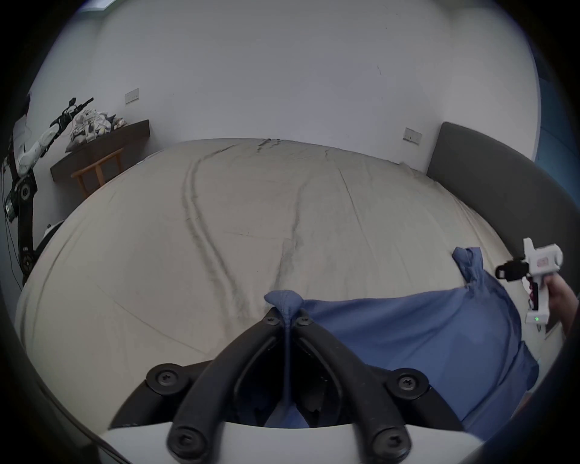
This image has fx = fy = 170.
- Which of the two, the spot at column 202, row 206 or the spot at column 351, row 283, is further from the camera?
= spot at column 202, row 206
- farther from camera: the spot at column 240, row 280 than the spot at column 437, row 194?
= no
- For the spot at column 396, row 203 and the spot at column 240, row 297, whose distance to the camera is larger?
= spot at column 396, row 203
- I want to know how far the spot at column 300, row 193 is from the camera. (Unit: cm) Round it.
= 46
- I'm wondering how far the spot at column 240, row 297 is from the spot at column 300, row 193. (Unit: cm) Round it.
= 33
